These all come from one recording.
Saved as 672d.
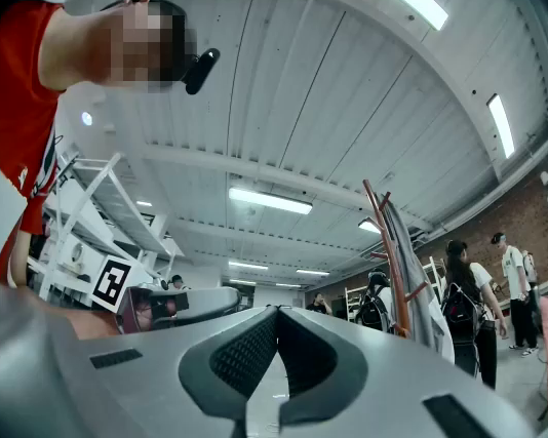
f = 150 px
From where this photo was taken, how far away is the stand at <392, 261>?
1.6 ft
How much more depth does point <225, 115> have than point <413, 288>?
3.6 ft
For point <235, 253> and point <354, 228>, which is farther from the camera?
point <235, 253>
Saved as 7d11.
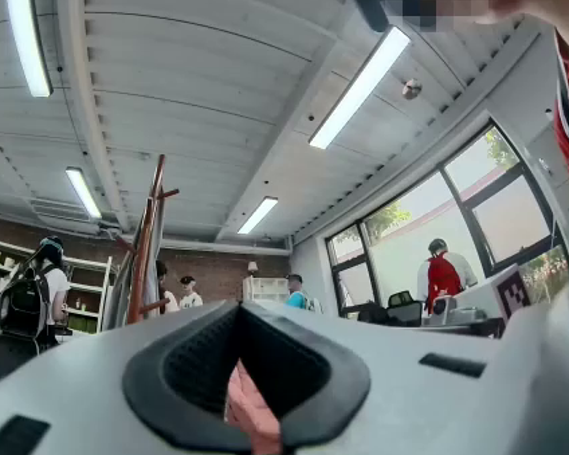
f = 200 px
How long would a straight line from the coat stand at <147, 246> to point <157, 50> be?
5.3 ft
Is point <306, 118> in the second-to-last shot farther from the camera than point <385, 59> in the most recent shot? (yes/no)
yes
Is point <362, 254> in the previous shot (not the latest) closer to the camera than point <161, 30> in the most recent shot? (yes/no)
no
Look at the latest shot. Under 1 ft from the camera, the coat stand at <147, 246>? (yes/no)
no
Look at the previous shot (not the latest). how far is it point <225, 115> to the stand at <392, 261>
6.4 ft
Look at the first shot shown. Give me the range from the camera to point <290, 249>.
13.4 ft
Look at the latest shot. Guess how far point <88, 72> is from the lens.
3.0 ft
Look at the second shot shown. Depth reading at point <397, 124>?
7.4 ft
